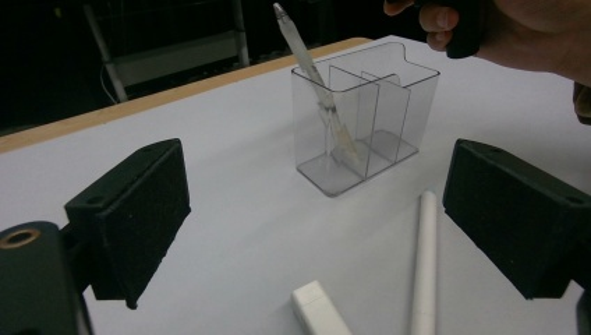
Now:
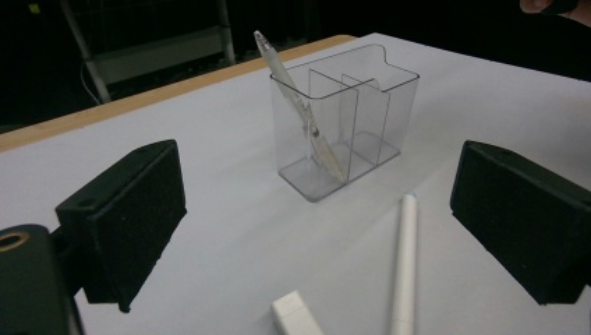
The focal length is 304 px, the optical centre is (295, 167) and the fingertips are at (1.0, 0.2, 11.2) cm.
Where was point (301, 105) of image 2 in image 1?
[322, 98]
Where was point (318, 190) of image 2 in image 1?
[336, 186]
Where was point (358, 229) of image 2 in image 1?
[377, 224]
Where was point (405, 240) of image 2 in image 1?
[426, 235]
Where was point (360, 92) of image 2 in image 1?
[381, 87]
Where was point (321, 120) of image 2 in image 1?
[342, 114]
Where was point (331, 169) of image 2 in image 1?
[350, 165]
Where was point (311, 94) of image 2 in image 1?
[332, 87]
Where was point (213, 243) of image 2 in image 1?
[231, 235]
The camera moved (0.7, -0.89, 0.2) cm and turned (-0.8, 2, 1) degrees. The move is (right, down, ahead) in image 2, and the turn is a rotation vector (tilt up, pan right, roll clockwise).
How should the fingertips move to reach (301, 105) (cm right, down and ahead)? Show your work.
Match in image 1: (322, 98)
Lens distortion: small
With the camera's turn undone = (322, 98) rotated by (0.8, -2, -1) degrees = (310, 93)
Disparity in y = 93 − 105 = -12 px
Pixels from centre = 93 − 167 = -74 px
Depth = (focal length × move down − pixels from centre × move ahead) / disparity = (304 × (-0.89) − (-74) × 0.2) / (-12) = (-270.56 − (-14.8)) / (-12) = -255.76 / (-12) = 21.3 cm
Right of the camera = (x − centre x) × depth / focal length = (301 − 295) × 21.3 / 304 = 0.4 cm
Down from the camera = (y − centre y) × depth / focal length = (105 − 167) × 21.3 / 304 = -4.3 cm
From the fingertips = (right, down, depth) − fingertips = (0.4, -4.3, 21.3) − (1.0, 0.2, 11.2) = (-0.6, -4.5, 10.1) cm
Between the fingers? no
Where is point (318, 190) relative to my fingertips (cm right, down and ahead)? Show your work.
Match in image 1: (336, 186)
Lens distortion: small
With the camera's turn undone = (336, 186) rotated by (0.8, -2, -1) degrees = (326, 181)
Disparity in y = 181 − 190 = -9 px, too small to triangulate
Depth by eye ≈ 27.1 cm
Right of the camera = (x − centre x) × depth / focal length = (318 − 295) × 27.1 / 304 = 2.1 cm
Down from the camera = (y − centre y) × depth / focal length = (190 − 167) × 27.1 / 304 = 2.1 cm
From the fingertips = (right, down, depth) − fingertips = (2.1, 2.1, 27.1) − (1.0, 0.2, 11.2) = (1.1, 1.9, 15.9) cm
Between the fingers? no
